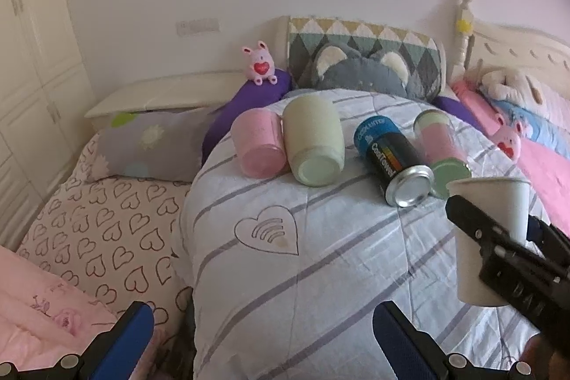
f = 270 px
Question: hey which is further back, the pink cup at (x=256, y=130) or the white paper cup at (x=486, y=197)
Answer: the pink cup

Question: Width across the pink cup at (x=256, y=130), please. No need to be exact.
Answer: 2 inches

